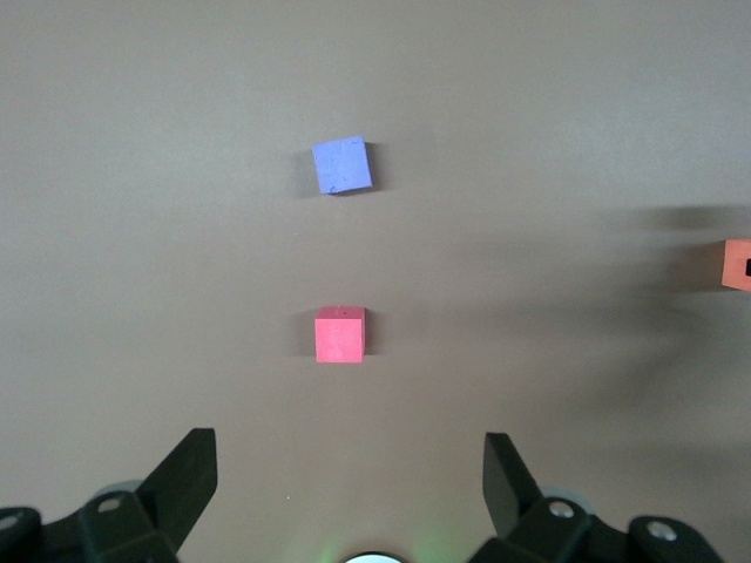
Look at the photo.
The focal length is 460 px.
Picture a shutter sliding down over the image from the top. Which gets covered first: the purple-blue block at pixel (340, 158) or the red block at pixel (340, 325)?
the purple-blue block
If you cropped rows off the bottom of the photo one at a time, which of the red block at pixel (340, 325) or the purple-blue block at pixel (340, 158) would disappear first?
the red block
